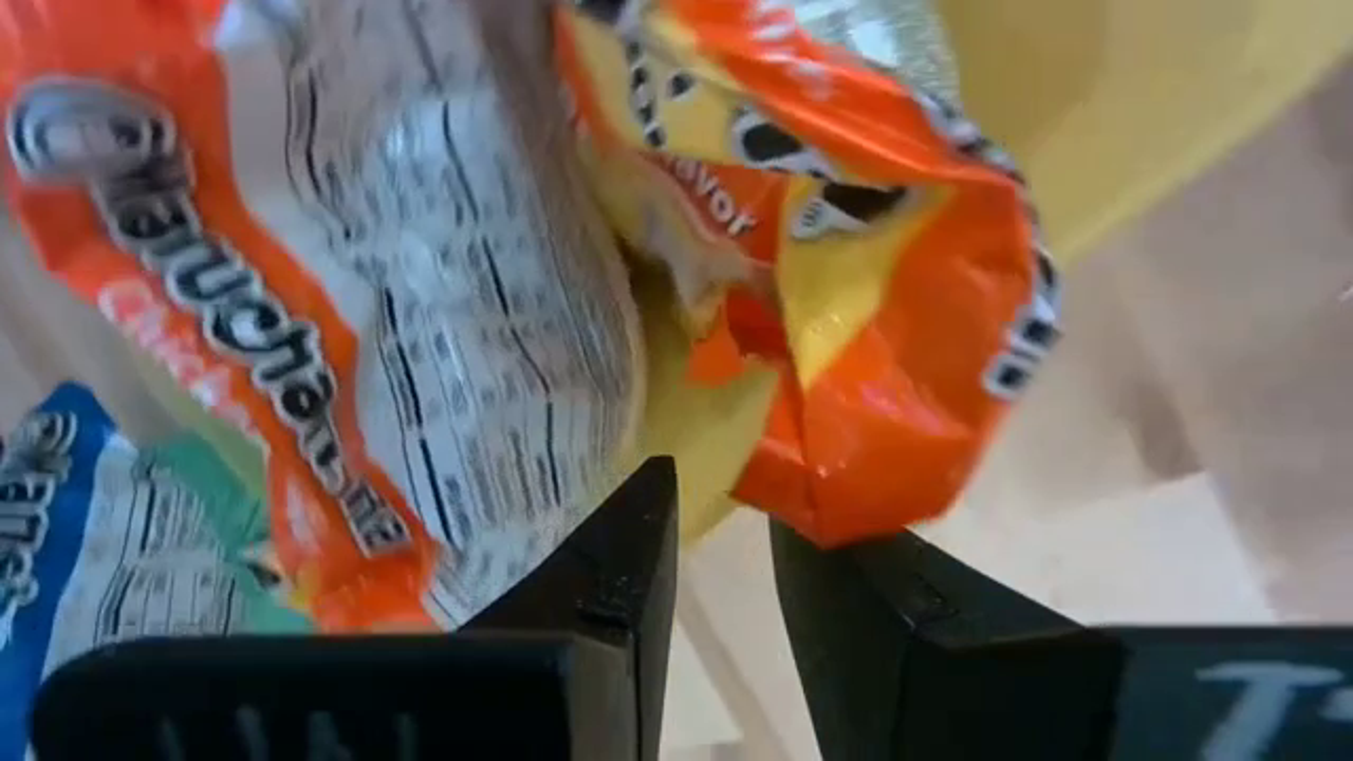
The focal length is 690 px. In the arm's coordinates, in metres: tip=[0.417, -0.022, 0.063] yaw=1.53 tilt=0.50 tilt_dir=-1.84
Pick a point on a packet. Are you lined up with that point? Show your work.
Packet: pixel (119, 571)
Going straight down, the gripper lands at: (839, 405)
Offset right in the picture ≈ -0.124 m
Offset up in the picture ≈ -0.028 m
Picture right, in the arm's axes = (cos(yaw), sin(yaw)) = (cos(1.53), sin(1.53)) = (0.041, 0.999)
Picture up, in the arm's axes = (-sin(yaw), cos(yaw)) = (-0.999, 0.041)
Move = offset right × picture right + offset up × picture up = -0.124 × (0.041, 0.999) + (-0.028) × (-0.999, 0.041) = (0.023, -0.125) m
New position = tip + move = (0.417, -0.022) + (0.023, -0.125) = (0.440, -0.147) m
Distance to move = √(0.023² + (-0.125)²) = 0.127 m
Lined up (within 0.02 m)? 0.127 ≥ 0.02, so no
